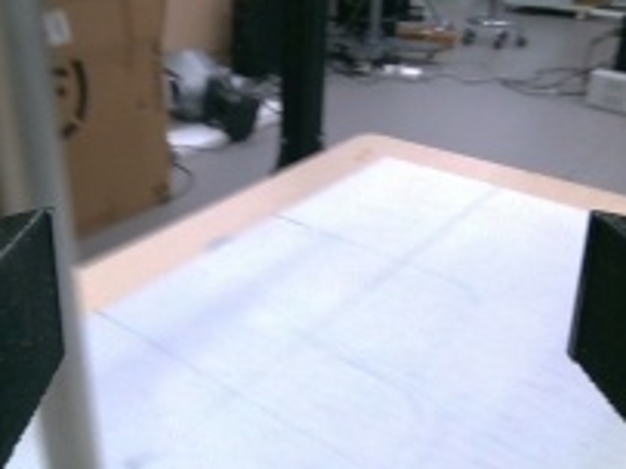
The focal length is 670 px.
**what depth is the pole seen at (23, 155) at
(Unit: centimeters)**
17.4 cm or so.

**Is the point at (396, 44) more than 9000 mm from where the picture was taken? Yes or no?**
no

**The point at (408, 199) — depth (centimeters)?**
It's about 69.0 cm away.

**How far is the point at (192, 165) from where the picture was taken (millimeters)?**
It's roughly 2312 mm from the lens.

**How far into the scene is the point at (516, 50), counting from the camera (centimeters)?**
Around 386.4 cm.

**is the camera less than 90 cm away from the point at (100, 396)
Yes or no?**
yes

